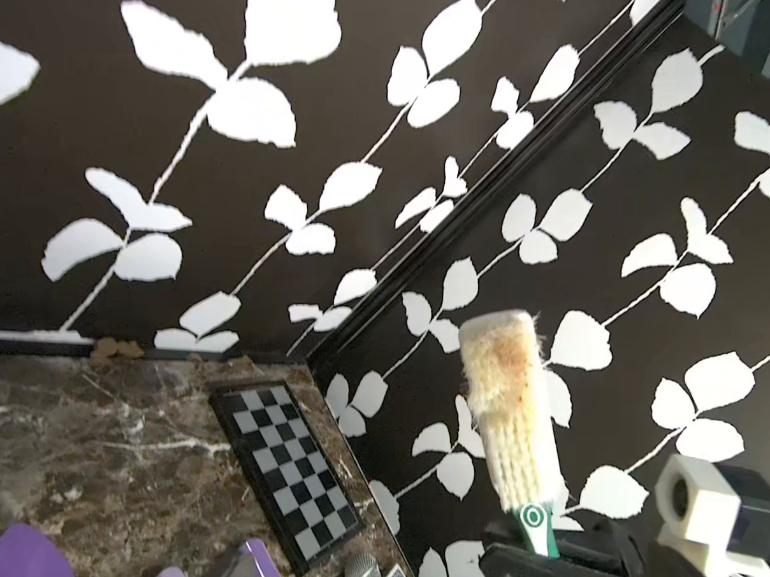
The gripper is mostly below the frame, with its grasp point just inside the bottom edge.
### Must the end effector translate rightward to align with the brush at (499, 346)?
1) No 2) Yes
2

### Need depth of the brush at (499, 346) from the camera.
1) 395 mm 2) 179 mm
2

